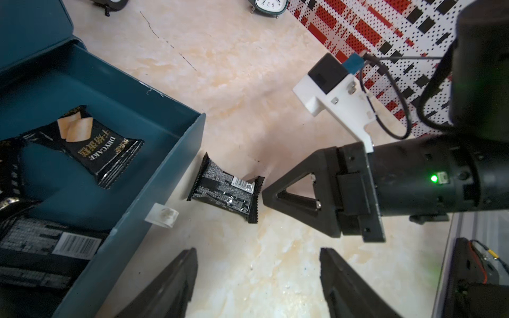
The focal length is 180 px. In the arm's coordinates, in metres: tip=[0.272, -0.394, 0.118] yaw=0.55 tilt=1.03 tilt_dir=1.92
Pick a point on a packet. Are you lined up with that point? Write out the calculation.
Packet: pixel (218, 189)
Going straight down, the gripper lands at: (224, 263)
Gap right in the picture ≈ -0.016 m
Gap up in the picture ≈ 0.065 m
Picture right, in the arm's axes = (cos(yaw), sin(yaw)) = (cos(0.55), sin(0.55)) = (0.853, 0.523)
Picture up, in the arm's axes = (-sin(yaw), cos(yaw)) = (-0.523, 0.853)
Move = gap right · picture right + gap up · picture up = -0.016 · (0.853, 0.523) + 0.065 · (-0.523, 0.853) = (-0.048, 0.047) m
Target = tip + move = (0.272, -0.394) + (-0.048, 0.047) = (0.224, -0.347) m
Length of the move = √((-0.048)² + 0.047²) = 0.067 m
Lined up (within 0.02 m)? 0.067 ≥ 0.02, so no
